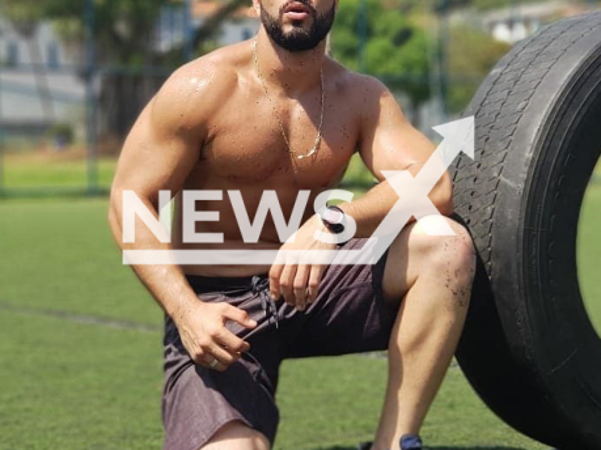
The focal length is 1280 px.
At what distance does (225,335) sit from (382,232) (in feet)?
1.67

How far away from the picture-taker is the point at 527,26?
22119mm

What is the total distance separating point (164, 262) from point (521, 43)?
113cm

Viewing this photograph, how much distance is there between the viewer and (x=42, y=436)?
4035 millimetres

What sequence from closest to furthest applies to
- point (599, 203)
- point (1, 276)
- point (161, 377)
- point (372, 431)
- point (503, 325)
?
1. point (503, 325)
2. point (372, 431)
3. point (161, 377)
4. point (1, 276)
5. point (599, 203)

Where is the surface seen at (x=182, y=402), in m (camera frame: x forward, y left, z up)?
(3.20, 0.29, -0.44)

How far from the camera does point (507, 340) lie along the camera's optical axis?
122 inches

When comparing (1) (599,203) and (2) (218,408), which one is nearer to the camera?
(2) (218,408)

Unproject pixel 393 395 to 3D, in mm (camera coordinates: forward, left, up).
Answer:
(3186, -230, -423)

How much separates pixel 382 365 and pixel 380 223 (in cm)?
212

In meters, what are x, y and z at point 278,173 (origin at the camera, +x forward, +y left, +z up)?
(3.31, 0.06, 0.13)

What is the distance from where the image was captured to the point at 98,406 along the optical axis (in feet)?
14.8

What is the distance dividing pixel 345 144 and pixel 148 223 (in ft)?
1.80

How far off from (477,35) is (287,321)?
752 inches

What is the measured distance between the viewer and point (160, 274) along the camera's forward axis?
312 centimetres

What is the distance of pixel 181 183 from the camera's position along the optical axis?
10.7ft

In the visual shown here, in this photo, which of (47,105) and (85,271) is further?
(47,105)

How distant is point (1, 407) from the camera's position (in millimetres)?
4503

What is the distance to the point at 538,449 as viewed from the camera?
3650 millimetres

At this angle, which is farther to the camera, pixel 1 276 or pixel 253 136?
pixel 1 276

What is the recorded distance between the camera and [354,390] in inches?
187

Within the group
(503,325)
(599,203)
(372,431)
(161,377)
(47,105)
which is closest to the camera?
(503,325)

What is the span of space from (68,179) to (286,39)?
1586 cm
